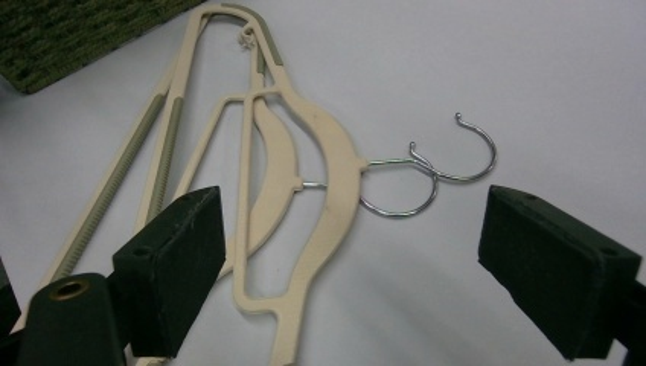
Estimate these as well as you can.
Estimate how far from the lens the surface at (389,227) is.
The surface at (389,227) sits about 17.6 cm away.

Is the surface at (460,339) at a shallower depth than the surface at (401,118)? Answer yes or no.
Yes.

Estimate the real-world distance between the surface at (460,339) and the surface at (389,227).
I get 6.0 cm.

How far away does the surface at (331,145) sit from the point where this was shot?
It's about 20.9 cm away.

